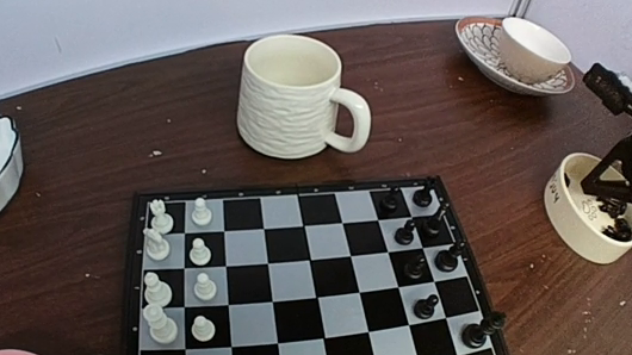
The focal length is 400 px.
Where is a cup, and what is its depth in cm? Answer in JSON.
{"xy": [292, 93], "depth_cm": 33.2}
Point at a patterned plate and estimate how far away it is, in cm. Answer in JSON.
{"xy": [477, 33], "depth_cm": 56.7}
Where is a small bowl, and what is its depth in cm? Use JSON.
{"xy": [533, 53], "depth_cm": 44.8}
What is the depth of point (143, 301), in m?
0.270
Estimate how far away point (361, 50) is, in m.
0.534
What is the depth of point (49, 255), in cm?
30.3
